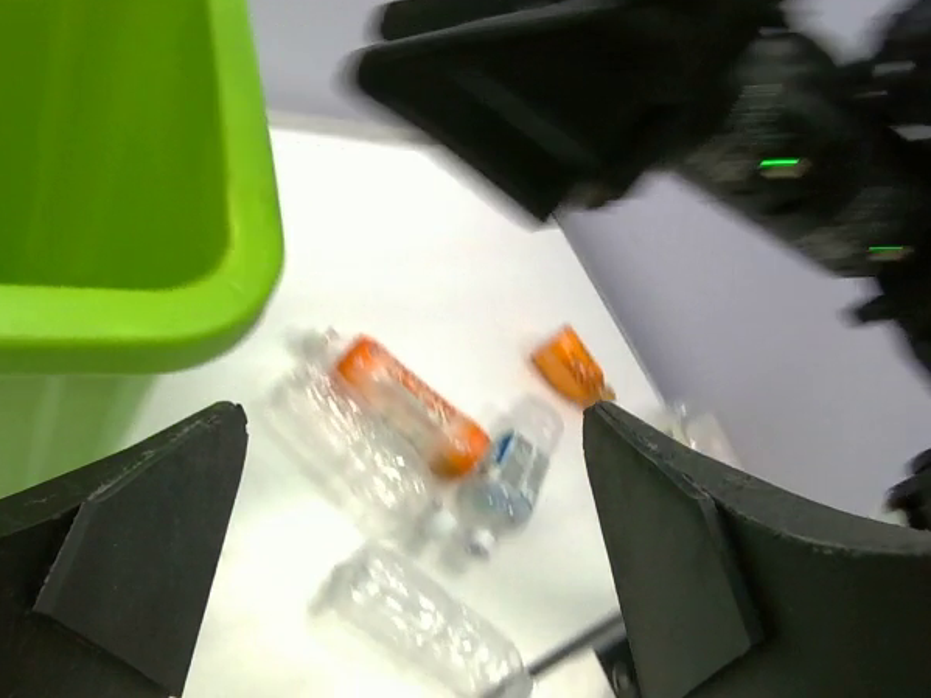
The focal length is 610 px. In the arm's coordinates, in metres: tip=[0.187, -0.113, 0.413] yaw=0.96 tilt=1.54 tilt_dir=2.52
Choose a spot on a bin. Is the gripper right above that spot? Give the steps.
Bin: at (62, 59)
Going straight down, the gripper lands at: (154, 658)
Offset right in the picture ≈ -0.162 m
Offset up in the picture ≈ 0.268 m
Picture right, in the arm's axes = (cos(yaw), sin(yaw)) = (cos(0.96), sin(0.96)) = (0.574, 0.819)
Picture up, in the arm's axes = (-sin(yaw), cos(yaw)) = (-0.819, 0.574)
Move = offset right · picture right + offset up · picture up = -0.162 · (0.574, 0.819) + 0.268 · (-0.819, 0.574) = (-0.312, 0.021) m
Target = tip + move = (0.187, -0.113) + (-0.312, 0.021) = (-0.125, -0.092) m
Distance to move = √((-0.312)² + 0.021²) = 0.313 m
Lined up (within 0.02 m)? 0.313 ≥ 0.02, so no
